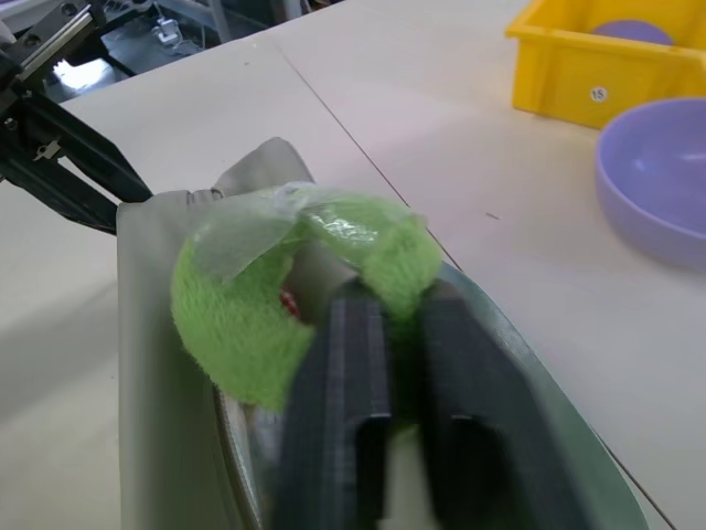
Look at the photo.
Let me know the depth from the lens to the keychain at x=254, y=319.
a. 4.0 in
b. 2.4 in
a. 4.0 in
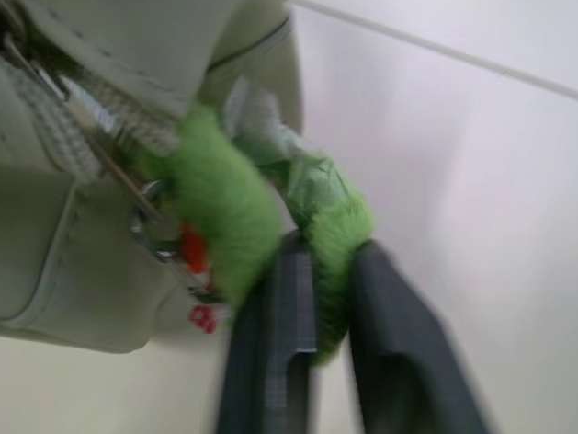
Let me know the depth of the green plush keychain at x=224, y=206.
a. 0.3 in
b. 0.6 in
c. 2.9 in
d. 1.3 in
c. 2.9 in
